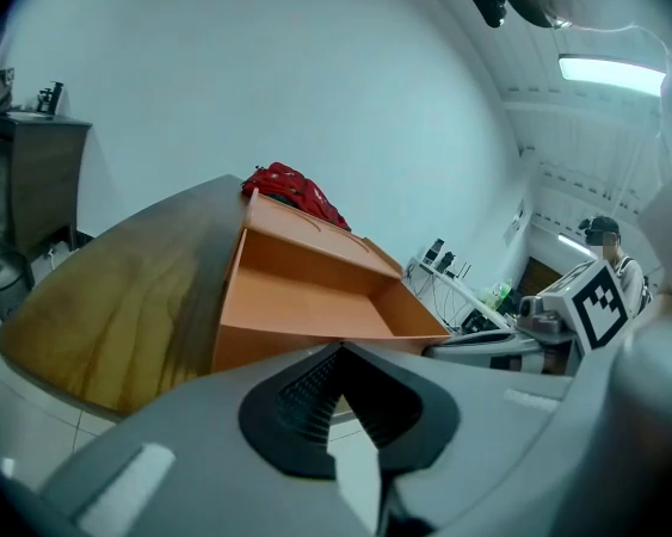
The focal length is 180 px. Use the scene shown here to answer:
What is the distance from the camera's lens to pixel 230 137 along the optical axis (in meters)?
0.654

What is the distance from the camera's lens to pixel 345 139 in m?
0.848

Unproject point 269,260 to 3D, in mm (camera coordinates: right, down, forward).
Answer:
(-77, -9, 199)

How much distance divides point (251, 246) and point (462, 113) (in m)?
1.799

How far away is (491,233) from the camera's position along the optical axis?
5.932 feet

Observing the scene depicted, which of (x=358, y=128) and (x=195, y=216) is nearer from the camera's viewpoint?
(x=195, y=216)

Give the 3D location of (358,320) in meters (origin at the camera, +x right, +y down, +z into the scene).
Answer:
(0.031, 0.071, 0.239)

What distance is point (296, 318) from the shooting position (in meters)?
0.181

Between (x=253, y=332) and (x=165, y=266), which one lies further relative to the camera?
(x=165, y=266)

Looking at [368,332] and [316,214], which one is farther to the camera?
[316,214]

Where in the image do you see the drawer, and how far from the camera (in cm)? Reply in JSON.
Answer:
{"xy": [306, 302], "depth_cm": 20.9}

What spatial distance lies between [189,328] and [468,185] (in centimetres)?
203.0

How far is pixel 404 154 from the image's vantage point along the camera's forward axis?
1010 millimetres

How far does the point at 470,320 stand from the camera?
245.2cm

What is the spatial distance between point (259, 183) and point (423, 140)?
1.133m

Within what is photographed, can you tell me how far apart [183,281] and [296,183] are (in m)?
0.622

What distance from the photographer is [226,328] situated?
0.088 m

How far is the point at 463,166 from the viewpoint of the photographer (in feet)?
4.065
